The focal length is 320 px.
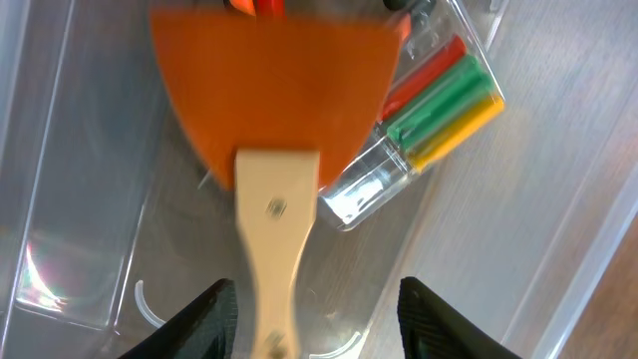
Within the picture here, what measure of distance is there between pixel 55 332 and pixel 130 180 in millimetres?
108

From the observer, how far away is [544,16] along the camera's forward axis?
18.7 cm

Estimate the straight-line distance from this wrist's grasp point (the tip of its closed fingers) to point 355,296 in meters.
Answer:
0.13

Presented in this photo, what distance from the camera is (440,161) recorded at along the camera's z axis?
7.85 inches

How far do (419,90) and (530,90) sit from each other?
0.09 metres

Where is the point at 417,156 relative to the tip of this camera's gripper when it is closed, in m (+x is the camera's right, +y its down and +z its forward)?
(0.053, -0.047, 0.078)

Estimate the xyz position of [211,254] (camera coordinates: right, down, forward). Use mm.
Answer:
(-65, 45, 194)

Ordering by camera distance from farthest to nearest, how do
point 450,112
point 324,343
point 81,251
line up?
point 324,343, point 81,251, point 450,112

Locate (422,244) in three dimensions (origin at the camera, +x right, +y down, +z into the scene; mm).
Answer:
(67, 42, 211)

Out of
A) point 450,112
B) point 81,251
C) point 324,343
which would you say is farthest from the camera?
point 324,343

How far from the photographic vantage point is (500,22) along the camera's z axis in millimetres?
185

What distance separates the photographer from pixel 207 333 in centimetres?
7.2

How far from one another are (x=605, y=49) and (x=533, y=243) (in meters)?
0.13

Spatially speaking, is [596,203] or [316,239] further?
[596,203]

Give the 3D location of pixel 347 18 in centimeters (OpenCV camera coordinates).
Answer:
(1.5, -8.7, 17.2)

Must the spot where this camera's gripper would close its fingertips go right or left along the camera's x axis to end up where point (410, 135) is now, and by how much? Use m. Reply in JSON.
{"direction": "right", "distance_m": 0.048}

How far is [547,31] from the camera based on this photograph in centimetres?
18.9

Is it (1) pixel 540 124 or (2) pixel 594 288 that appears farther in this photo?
(2) pixel 594 288

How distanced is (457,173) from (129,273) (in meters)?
0.21

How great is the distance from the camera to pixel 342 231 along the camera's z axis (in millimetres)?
202

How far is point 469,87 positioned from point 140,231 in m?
0.20

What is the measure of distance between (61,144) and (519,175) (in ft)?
0.89

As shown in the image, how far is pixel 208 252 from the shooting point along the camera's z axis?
19.3 cm

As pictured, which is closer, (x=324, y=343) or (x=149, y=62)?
(x=149, y=62)

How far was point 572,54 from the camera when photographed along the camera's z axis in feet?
0.64

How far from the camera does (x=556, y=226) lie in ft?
0.73

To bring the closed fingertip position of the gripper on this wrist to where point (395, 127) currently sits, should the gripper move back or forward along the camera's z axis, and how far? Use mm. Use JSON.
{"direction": "forward", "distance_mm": 74}
